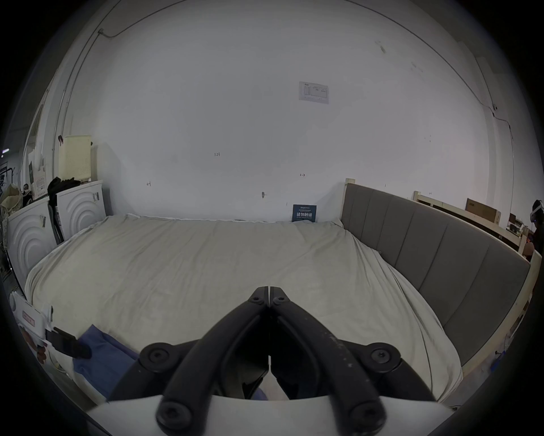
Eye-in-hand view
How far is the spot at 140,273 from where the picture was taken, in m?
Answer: 0.448
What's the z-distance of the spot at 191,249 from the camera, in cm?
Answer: 66.8
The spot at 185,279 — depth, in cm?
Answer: 48.0
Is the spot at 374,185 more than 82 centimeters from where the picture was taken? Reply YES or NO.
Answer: YES
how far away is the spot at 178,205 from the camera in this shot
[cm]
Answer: 114.0
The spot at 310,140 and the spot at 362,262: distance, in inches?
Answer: 33.8
